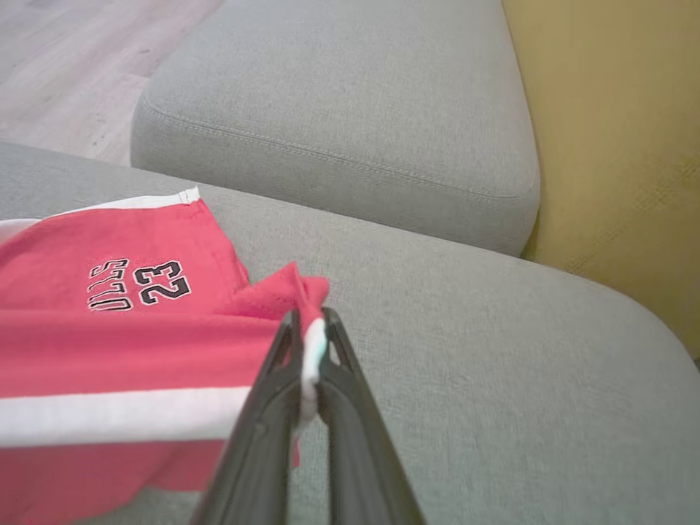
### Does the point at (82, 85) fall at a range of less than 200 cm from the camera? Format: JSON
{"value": true}

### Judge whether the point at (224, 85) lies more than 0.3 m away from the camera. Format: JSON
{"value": true}

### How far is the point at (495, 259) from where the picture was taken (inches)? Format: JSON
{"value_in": 13.9}

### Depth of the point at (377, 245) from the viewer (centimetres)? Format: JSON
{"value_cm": 32.3}

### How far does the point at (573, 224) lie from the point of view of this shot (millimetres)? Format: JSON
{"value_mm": 474}

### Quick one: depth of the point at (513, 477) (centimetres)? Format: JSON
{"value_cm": 21.9}

